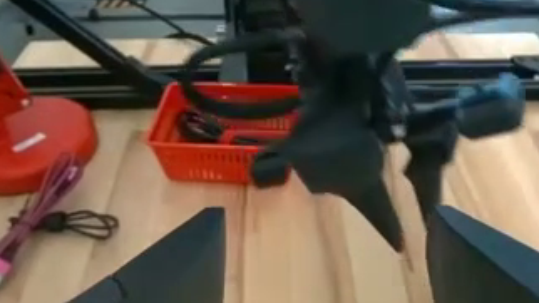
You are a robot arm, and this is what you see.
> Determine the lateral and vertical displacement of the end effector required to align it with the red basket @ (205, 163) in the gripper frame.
Left: 8.4 centimeters, down: 15.6 centimeters
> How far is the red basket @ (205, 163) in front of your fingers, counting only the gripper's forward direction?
39.1 centimeters
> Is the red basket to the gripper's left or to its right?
Left
